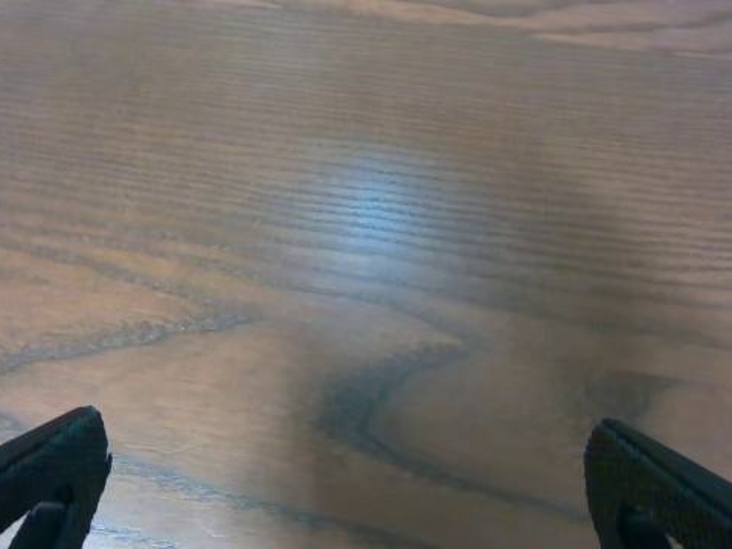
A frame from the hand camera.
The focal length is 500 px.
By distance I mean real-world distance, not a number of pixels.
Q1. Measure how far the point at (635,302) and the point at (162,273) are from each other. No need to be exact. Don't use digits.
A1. Nineteen centimetres

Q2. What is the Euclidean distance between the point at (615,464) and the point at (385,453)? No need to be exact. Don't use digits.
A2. Nine centimetres

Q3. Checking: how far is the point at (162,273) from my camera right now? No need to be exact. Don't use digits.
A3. Nineteen centimetres

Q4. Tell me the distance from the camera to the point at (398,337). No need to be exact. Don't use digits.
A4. Nineteen centimetres

